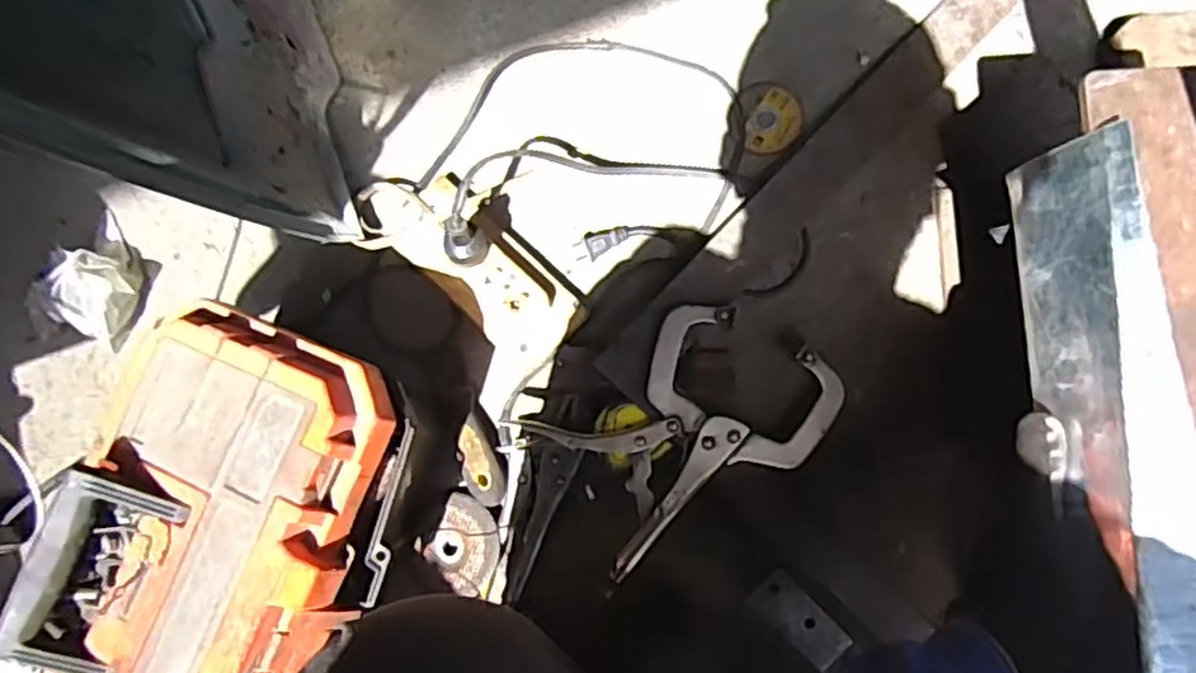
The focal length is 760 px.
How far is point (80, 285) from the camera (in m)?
0.72
